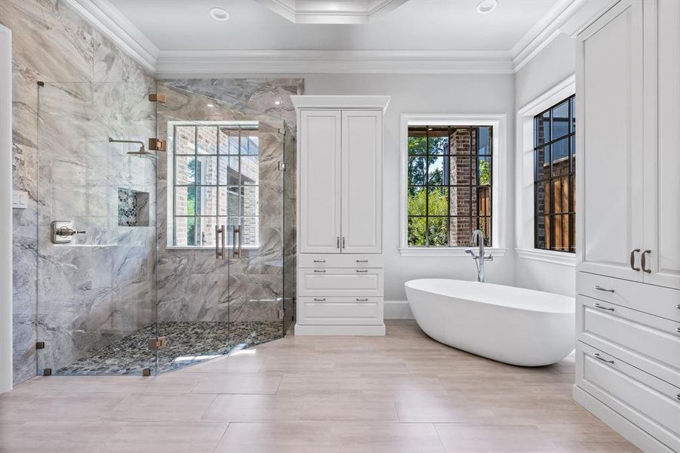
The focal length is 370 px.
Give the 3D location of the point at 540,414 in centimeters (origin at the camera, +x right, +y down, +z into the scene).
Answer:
(110, 104, 202)

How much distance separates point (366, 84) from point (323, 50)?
58 cm

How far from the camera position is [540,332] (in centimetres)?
252

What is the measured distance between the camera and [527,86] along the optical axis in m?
3.84

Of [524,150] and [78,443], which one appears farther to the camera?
[524,150]

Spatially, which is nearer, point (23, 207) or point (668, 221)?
point (668, 221)

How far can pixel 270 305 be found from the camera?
131 inches

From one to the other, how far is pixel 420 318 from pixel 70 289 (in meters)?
2.81

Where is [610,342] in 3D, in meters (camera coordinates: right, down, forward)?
(1.41, 0.61, 1.92)

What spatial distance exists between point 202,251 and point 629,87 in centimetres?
281

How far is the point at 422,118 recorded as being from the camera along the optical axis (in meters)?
4.09

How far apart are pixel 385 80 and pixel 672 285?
3.27m

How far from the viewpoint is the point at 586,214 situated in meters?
2.07

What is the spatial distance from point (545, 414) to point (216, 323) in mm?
2325

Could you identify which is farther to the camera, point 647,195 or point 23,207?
point 23,207

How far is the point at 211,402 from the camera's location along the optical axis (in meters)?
2.15

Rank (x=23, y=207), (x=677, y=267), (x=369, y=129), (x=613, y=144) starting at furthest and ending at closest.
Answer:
(x=369, y=129)
(x=23, y=207)
(x=613, y=144)
(x=677, y=267)

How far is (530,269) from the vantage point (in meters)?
3.81

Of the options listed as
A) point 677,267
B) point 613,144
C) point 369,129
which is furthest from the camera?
point 369,129

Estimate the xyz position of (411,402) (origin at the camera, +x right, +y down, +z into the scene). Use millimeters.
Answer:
(421, 1031, 2156)

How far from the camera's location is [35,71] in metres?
2.49

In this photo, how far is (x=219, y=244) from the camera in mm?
2885

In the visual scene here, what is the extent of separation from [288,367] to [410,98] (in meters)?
3.05
